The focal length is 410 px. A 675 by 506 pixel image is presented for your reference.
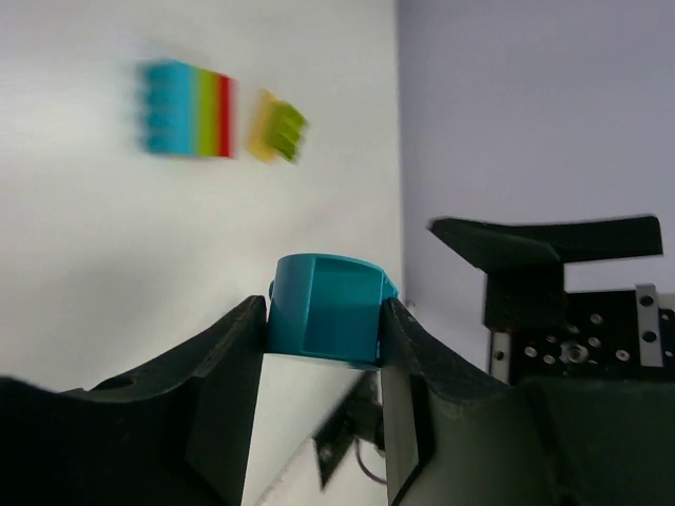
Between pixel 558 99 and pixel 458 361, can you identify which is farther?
pixel 558 99

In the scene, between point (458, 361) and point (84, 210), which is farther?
point (84, 210)

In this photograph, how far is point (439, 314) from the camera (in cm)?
85.5

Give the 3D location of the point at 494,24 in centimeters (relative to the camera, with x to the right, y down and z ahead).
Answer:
(23.4, -34.3, 59.4)

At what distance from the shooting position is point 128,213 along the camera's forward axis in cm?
29.7

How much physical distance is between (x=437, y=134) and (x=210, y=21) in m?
0.46

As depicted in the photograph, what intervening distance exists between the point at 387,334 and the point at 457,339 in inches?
31.34

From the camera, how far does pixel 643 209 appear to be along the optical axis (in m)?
0.60

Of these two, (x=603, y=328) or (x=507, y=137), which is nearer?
(x=603, y=328)

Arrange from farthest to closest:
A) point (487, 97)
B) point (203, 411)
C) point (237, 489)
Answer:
1. point (487, 97)
2. point (237, 489)
3. point (203, 411)

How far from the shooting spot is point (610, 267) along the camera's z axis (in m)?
0.65

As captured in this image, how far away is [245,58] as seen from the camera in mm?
373

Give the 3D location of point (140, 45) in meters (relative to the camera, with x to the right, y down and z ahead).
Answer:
(-0.135, -0.150, 0.286)

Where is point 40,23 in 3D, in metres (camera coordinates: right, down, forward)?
(-0.167, -0.135, 0.233)

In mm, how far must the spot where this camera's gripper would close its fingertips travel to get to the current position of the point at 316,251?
385

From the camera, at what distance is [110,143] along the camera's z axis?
0.911 ft

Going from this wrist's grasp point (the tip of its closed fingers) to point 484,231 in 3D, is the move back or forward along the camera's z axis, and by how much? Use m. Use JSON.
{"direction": "forward", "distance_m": 0.070}

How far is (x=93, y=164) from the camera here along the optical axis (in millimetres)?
270

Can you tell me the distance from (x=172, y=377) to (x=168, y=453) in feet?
0.05

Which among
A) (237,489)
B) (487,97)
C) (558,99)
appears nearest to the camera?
(237,489)

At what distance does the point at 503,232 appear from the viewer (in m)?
0.22

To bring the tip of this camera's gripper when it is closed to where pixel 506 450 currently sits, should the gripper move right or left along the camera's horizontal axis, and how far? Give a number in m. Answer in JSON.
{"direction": "right", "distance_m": 0.024}

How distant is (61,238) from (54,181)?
0.04 m

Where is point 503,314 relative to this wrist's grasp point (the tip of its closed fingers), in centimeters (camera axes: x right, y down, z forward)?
(11.1, 1.7, 10.5)

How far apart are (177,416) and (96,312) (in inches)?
10.24

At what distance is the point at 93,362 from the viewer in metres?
0.29

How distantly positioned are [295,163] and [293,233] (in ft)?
0.26
